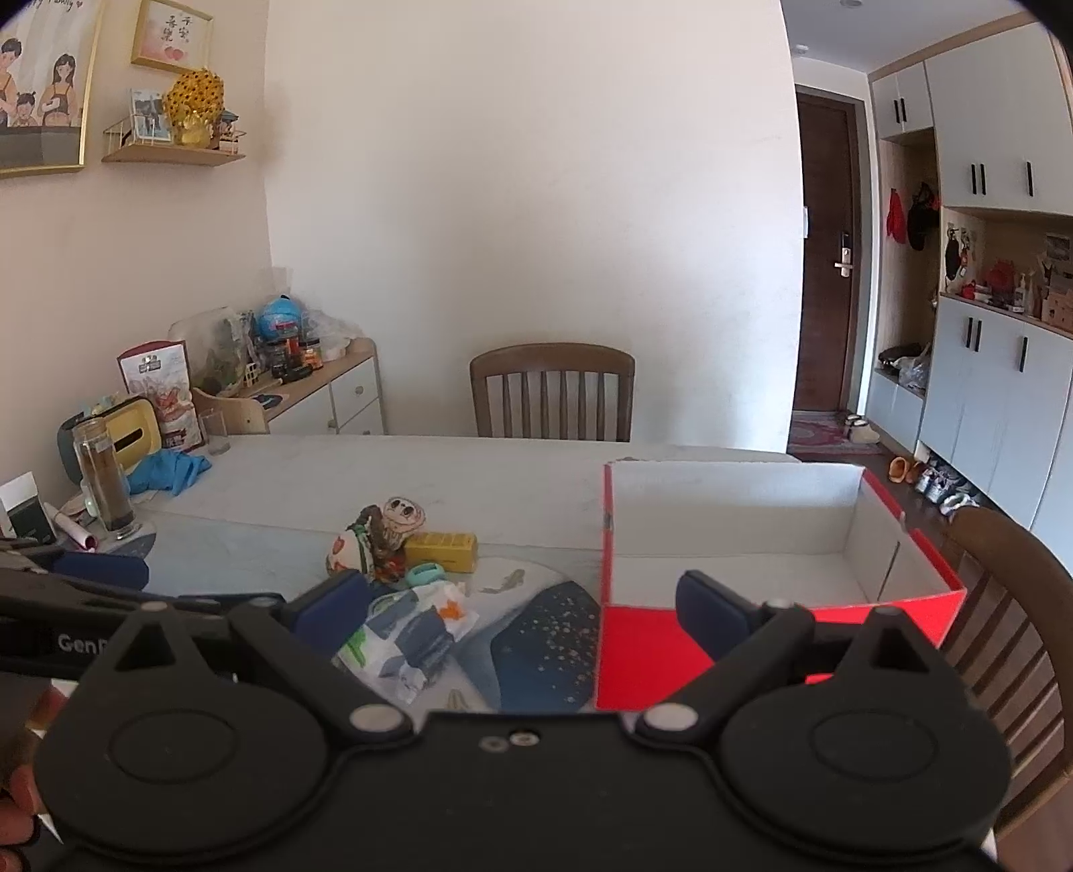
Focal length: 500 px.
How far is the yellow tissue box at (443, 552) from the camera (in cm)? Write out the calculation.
Real size ≈ 7.7 cm
Edge pixels: (404, 551), (476, 553)
Apparent size = sqrt((476 - 404)^2 + (553 - 551)^2) = 72 px
Depth = focal length * real size / apparent size = 500 * 7.7 / 72 = 53.5 cm
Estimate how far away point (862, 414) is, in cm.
273.6
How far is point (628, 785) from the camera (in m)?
0.045
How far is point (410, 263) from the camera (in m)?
1.384
